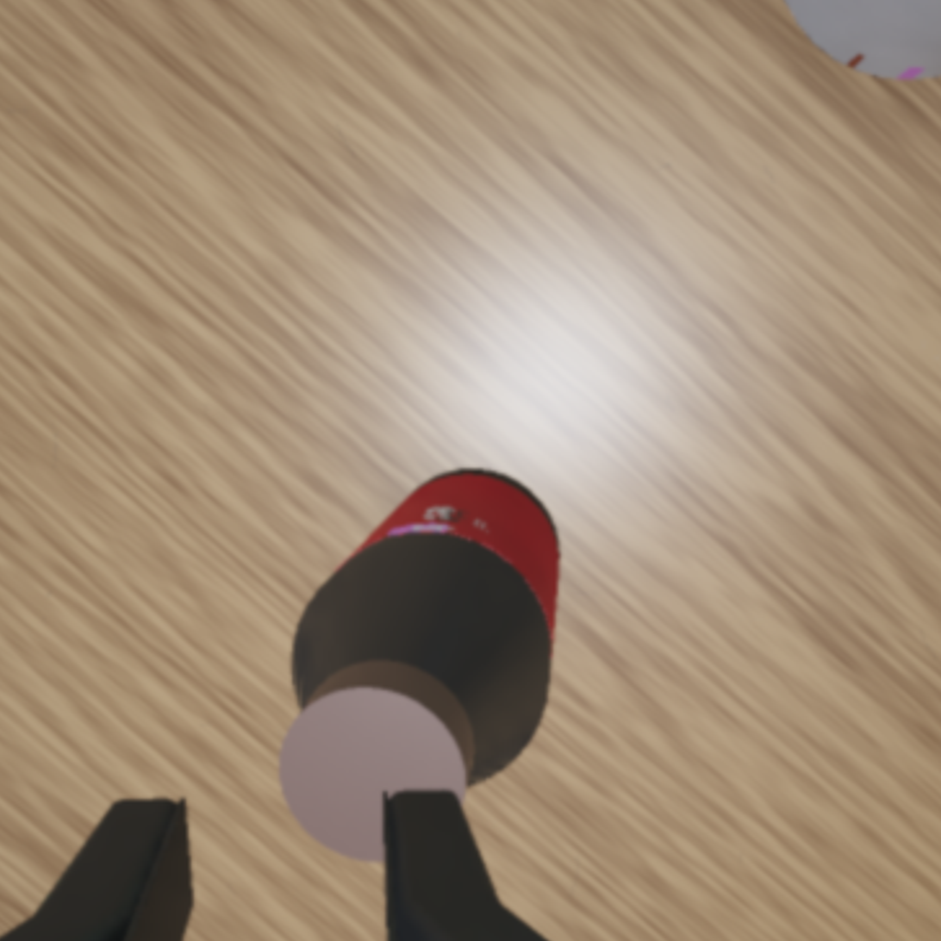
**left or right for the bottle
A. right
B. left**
A

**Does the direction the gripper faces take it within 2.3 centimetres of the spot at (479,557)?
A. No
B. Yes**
A

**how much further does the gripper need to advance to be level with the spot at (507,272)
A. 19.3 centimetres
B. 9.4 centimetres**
A

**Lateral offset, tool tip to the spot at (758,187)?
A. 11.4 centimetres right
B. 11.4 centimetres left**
A

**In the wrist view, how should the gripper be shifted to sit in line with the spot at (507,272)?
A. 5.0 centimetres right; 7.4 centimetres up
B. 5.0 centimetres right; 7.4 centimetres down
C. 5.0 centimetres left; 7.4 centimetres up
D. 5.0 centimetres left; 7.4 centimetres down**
A

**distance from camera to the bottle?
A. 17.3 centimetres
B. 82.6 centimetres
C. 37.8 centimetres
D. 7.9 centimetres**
A

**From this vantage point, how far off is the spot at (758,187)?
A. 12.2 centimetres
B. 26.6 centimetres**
B

